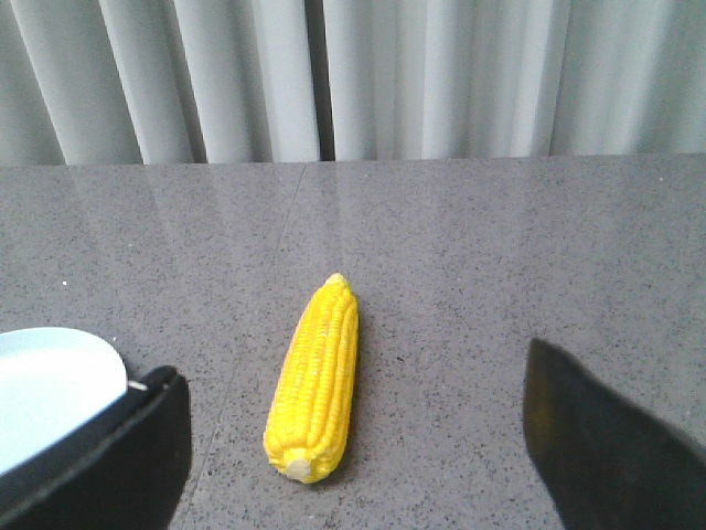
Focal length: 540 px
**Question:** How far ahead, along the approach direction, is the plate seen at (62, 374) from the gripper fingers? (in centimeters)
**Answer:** Still 25.3 cm.

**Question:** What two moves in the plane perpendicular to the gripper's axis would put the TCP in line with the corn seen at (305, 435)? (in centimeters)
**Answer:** The gripper should go 2.9 cm left and 13.3 cm down.

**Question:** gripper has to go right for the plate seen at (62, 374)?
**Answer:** No

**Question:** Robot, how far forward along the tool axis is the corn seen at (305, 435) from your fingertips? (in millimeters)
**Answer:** 152 mm along the approach axis.

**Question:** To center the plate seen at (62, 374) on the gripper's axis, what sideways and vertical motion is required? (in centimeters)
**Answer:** Shift 22.0 cm left and 15.9 cm down.

